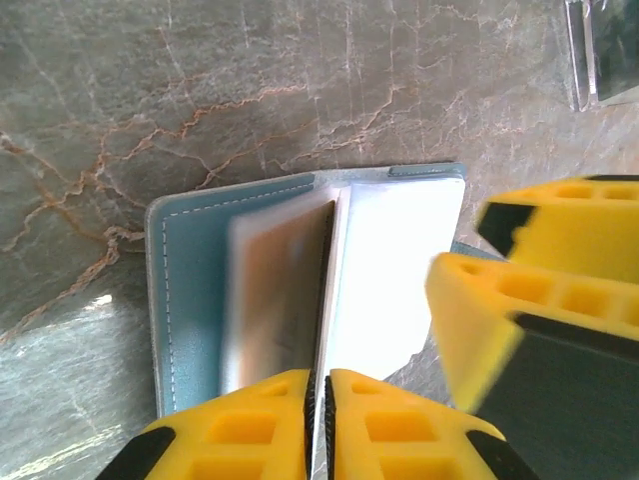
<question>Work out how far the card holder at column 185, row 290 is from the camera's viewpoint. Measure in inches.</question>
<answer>4.2</answer>
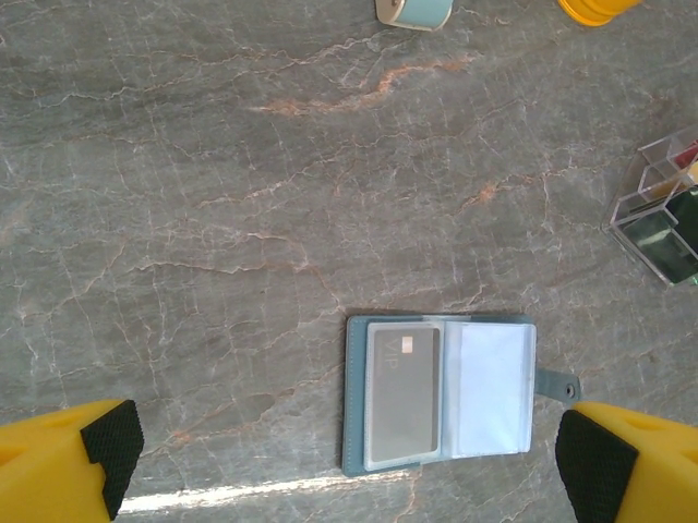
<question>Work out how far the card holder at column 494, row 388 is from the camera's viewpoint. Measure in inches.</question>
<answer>12.4</answer>
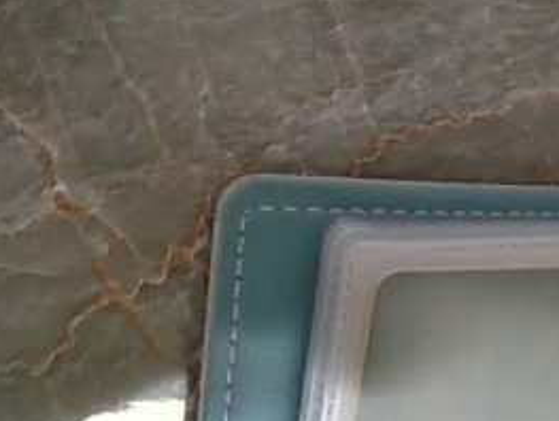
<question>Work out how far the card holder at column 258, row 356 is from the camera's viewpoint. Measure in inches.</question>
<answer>4.3</answer>
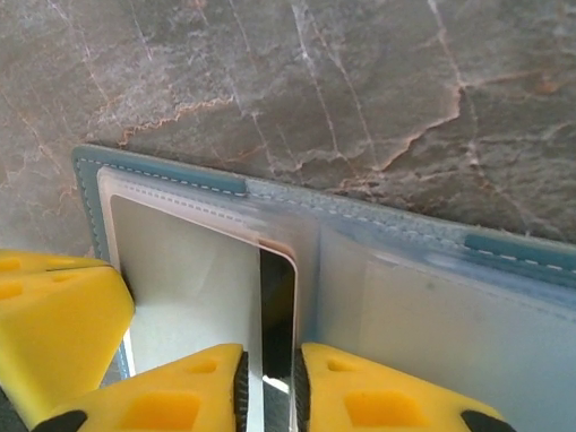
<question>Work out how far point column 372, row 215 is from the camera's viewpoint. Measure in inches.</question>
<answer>3.1</answer>
